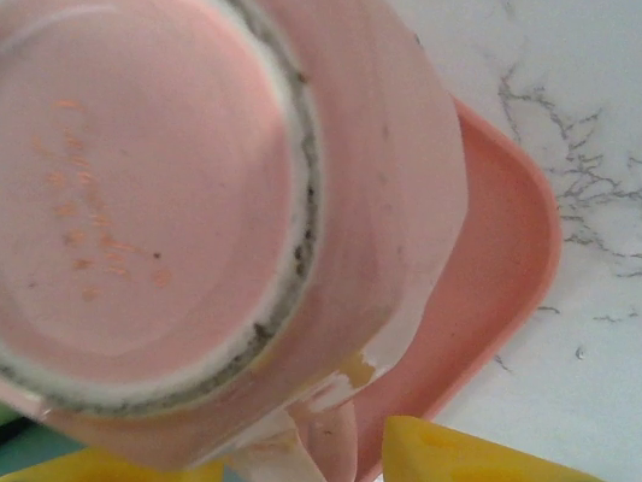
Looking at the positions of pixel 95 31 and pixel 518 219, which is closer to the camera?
pixel 95 31

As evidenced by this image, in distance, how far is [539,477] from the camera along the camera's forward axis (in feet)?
0.215

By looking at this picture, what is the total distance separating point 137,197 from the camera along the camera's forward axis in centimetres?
4.6

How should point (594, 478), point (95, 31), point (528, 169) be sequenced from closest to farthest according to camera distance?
1. point (95, 31)
2. point (594, 478)
3. point (528, 169)

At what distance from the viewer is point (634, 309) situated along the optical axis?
0.472 ft

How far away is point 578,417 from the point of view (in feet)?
0.486

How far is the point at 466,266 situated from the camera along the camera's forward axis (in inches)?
5.80

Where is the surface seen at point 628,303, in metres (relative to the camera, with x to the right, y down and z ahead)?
(0.092, 0.019, 0.144)

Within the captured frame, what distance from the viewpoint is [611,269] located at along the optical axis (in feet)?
0.473

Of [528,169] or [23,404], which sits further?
[528,169]

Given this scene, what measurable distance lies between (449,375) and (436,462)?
80 mm

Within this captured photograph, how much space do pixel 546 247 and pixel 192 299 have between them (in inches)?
4.64

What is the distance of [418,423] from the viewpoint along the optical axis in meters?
0.085

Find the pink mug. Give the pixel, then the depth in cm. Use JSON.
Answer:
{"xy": [157, 190], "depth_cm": 4.6}

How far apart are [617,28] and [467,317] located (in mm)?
94

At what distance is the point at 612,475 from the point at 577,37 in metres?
0.133

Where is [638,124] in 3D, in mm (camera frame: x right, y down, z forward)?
(92, -34, 141)

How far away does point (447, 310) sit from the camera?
14.9 cm
